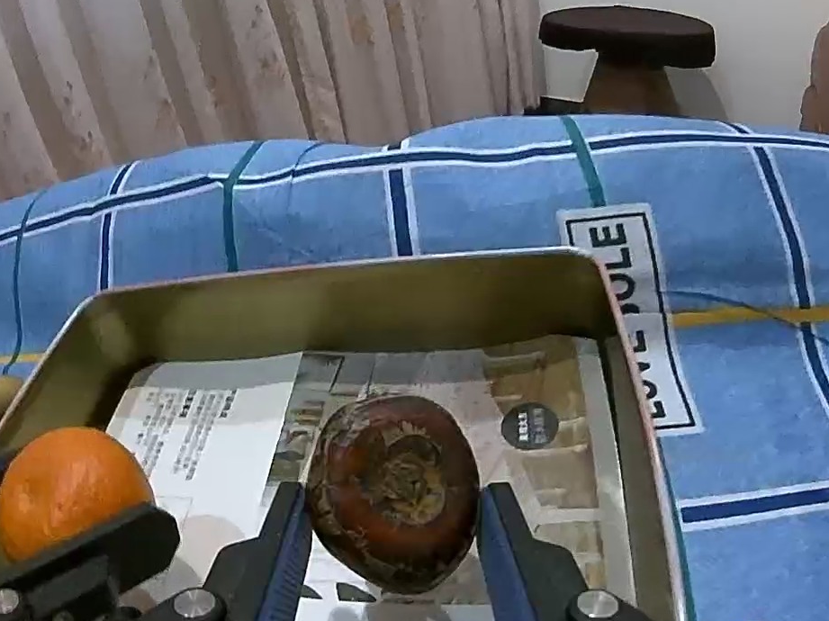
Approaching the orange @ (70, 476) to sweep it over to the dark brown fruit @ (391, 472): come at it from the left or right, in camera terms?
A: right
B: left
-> B
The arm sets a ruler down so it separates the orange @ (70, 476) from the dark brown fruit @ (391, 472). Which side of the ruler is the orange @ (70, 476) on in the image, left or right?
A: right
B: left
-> B
